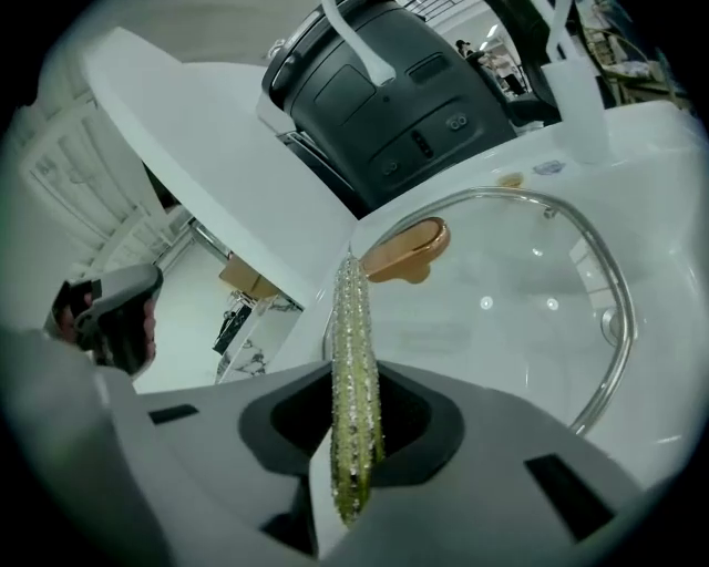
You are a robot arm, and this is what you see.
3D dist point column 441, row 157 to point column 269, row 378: 57.3 cm
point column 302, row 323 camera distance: 27.2 cm
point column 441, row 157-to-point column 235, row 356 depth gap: 7.2 cm
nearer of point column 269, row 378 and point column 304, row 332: point column 269, row 378
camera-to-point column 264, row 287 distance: 123.9 cm
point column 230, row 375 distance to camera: 42.0 cm
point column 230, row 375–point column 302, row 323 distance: 42.4 cm
